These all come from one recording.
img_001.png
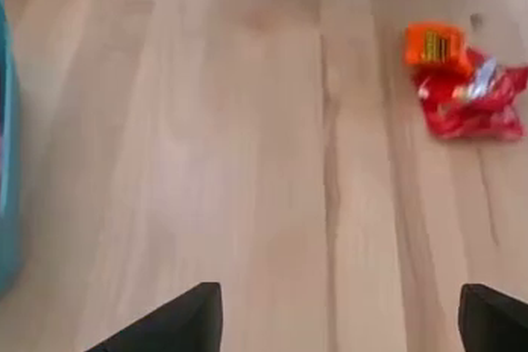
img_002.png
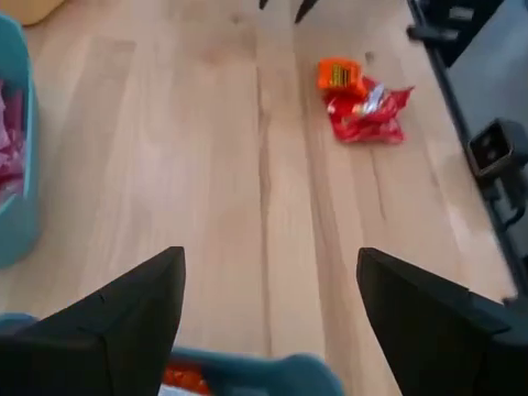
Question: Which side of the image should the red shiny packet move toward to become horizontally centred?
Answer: left

